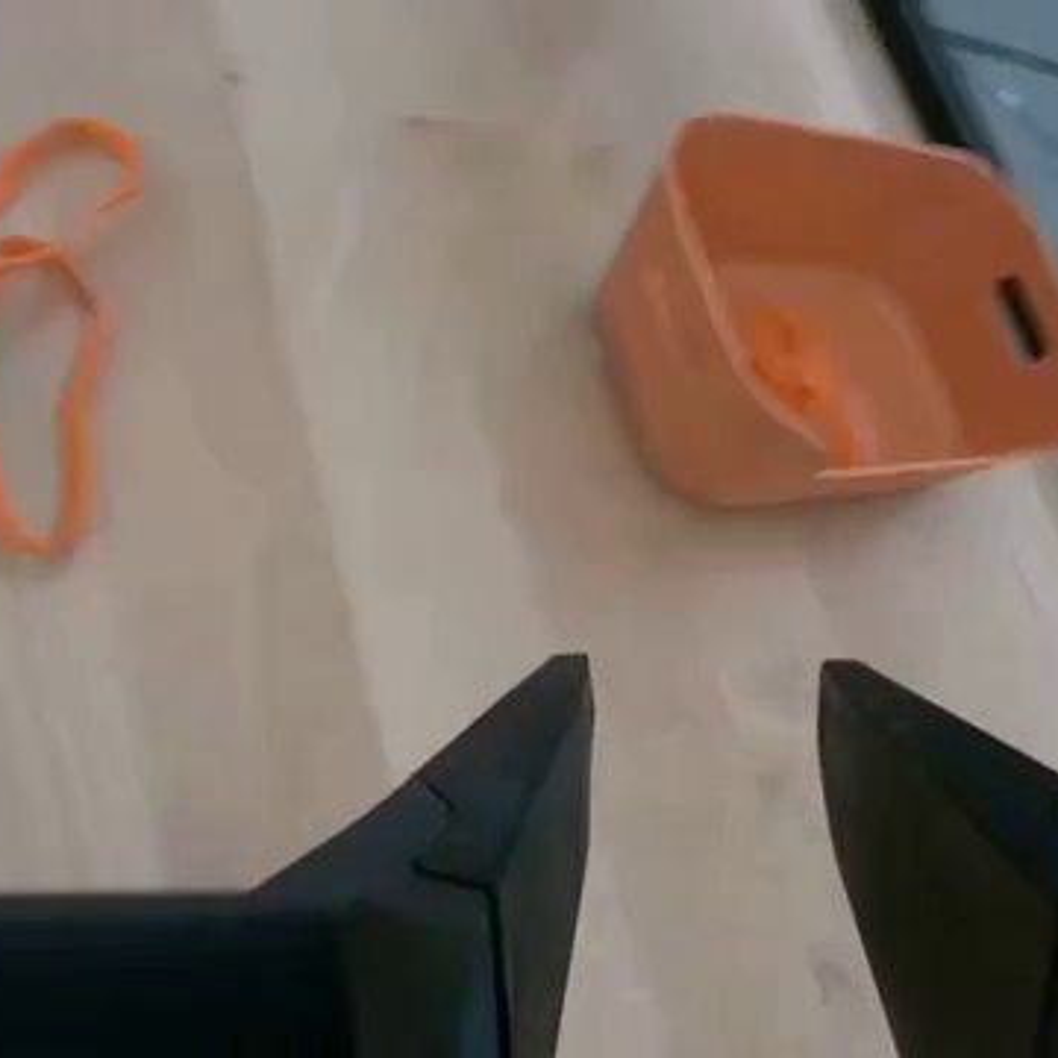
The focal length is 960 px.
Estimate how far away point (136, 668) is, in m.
0.19
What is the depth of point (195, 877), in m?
0.18
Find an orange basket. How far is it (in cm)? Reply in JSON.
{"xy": [859, 354], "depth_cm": 33.8}
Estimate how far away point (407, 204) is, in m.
0.27
